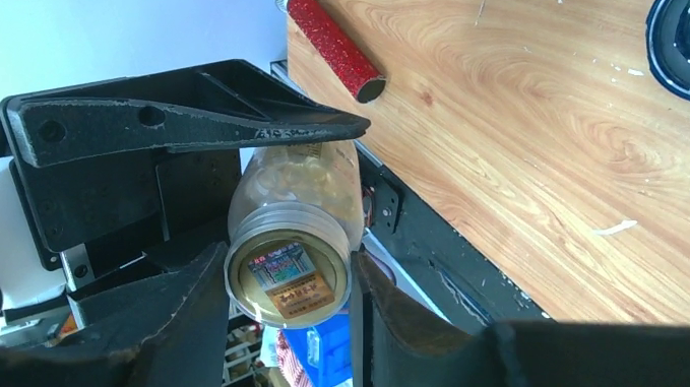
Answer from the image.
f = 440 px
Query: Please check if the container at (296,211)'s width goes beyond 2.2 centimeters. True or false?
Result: true
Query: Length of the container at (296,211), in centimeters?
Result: 6.5
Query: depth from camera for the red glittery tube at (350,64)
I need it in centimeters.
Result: 50.1
